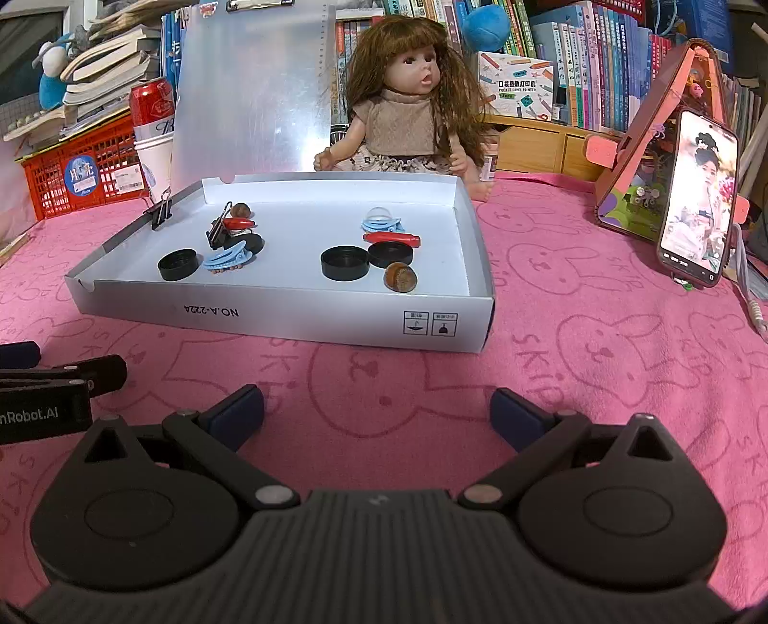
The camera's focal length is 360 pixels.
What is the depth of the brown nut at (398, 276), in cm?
21.8
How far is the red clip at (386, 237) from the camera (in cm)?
28.9
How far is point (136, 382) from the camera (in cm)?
16.3
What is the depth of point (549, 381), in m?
0.169
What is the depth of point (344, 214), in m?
0.332
